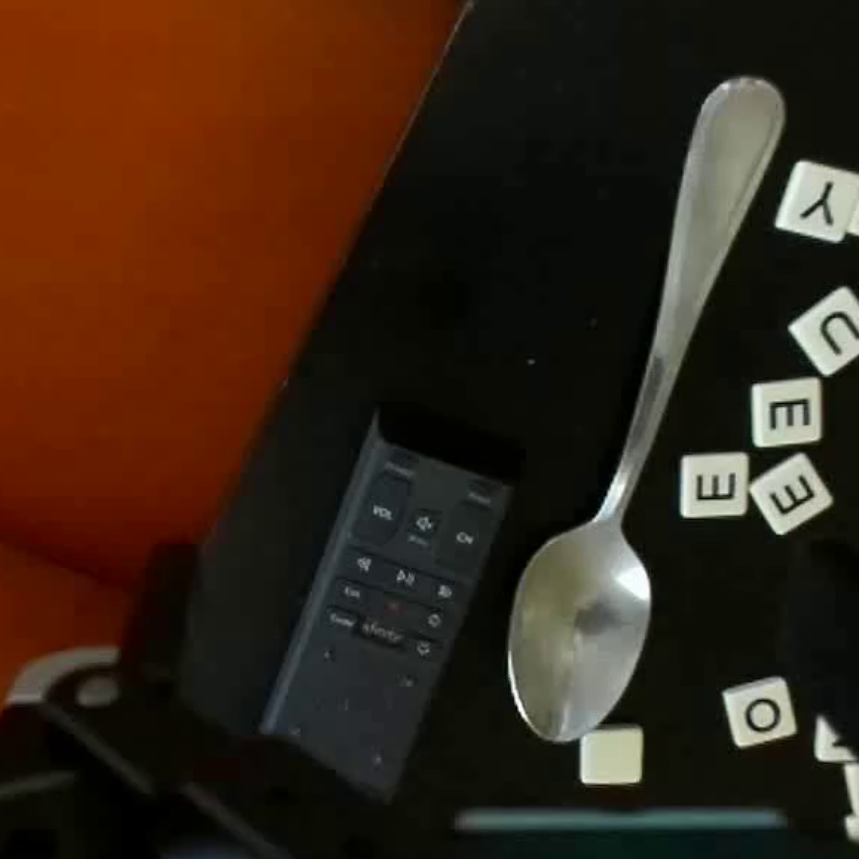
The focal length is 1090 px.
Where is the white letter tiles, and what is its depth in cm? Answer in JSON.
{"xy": [785, 412], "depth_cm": 32.0}
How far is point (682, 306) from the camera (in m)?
0.314
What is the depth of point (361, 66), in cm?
70.9
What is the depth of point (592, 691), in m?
0.327
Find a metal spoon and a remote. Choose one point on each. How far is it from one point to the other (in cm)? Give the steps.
Metal spoon: at (584, 623), depth ≈ 32.7 cm
Remote: at (390, 602), depth ≈ 32.1 cm
Gap in the image plane ≈ 5.9 cm
Depth gap = 32.7 - 32.1 = 0.6 cm
Straight-line distance = √(gap in the image plane² + depth gap²) = √(5.9² + 0.6²) = 5.9 cm
